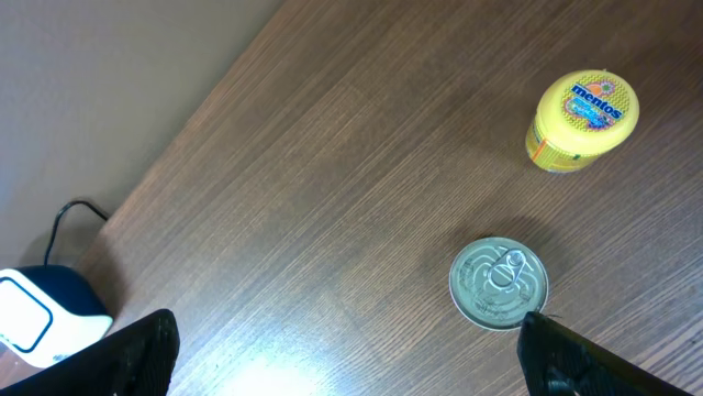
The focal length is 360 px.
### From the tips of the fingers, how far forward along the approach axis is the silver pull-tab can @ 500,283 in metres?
Around 0.165 metres forward.

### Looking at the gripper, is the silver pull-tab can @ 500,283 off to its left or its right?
Hmm, right.

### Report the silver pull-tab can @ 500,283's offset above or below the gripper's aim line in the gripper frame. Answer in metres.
Shift 0.114 metres down.

